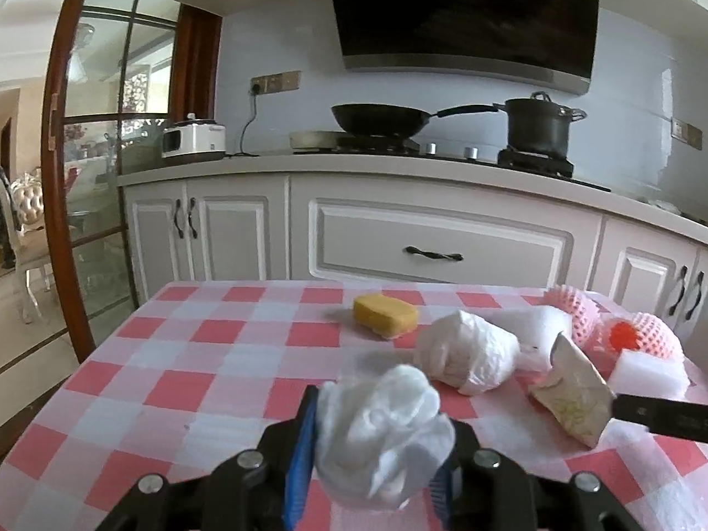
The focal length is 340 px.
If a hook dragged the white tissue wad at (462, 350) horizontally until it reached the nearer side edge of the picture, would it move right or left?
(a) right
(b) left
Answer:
a
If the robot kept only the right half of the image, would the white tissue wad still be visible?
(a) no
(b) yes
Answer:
b
